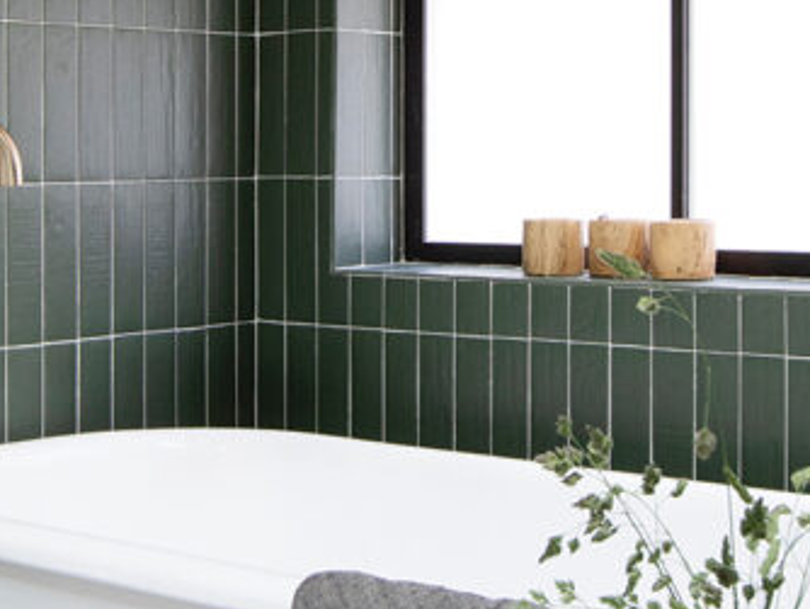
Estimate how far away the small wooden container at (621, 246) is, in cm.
338.9
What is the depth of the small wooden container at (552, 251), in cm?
346.3
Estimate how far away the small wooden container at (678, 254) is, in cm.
329.7
